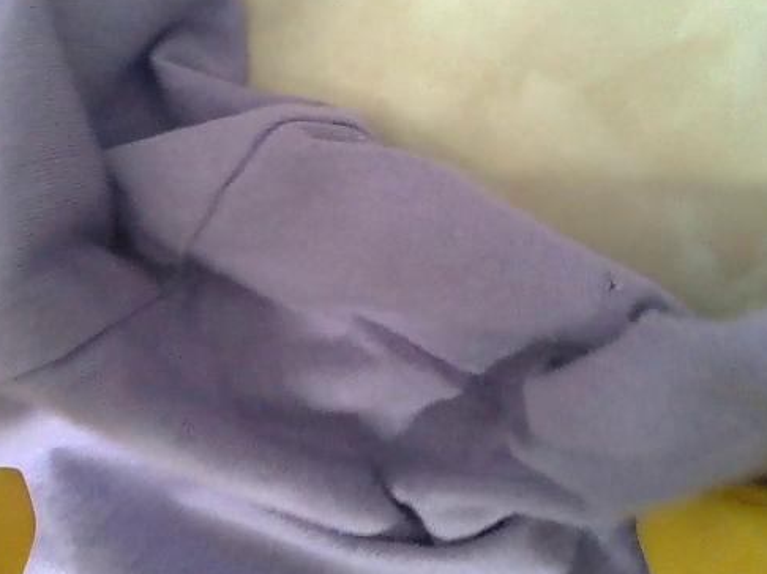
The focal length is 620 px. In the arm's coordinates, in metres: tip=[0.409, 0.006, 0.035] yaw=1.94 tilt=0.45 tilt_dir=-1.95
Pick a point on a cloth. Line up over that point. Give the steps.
Cloth: pixel (303, 388)
Going straight down, the gripper lands at: (360, 466)
Error right in the image: about -0.011 m
Error up in the image: about 0.012 m
Image right, in the arm's axes = (cos(yaw), sin(yaw)) = (cos(1.94), sin(1.94)) = (-0.361, 0.933)
Image up, in the arm's axes = (-sin(yaw), cos(yaw)) = (-0.933, -0.361)
Move = error right * image right + error up * image up = -0.011 * (-0.361, 0.933) + 0.012 * (-0.933, -0.361) = (-0.007, -0.015) m
Target = tip + move = (0.409, 0.006) + (-0.007, -0.015) = (0.402, -0.009) m
Distance to move = sqrt((-0.007)^2 + (-0.015)^2) = 0.017 m
Lined up already (within 0.02 m)? 0.017 < 0.02, so yes
